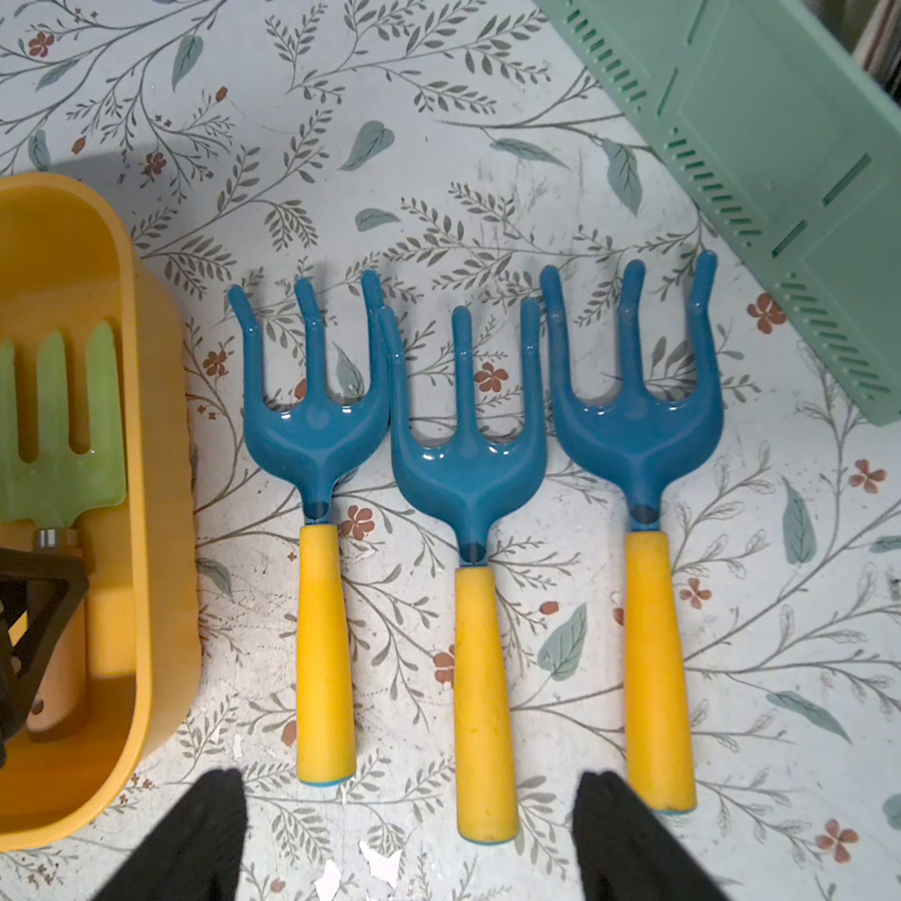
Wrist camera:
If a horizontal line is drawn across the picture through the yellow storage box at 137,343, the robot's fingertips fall below it.
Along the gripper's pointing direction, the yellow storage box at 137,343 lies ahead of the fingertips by 160 millimeters.
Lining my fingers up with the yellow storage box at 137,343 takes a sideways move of 115 millimeters to the left.
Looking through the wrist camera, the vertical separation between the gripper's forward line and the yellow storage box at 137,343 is 36 millimeters up.
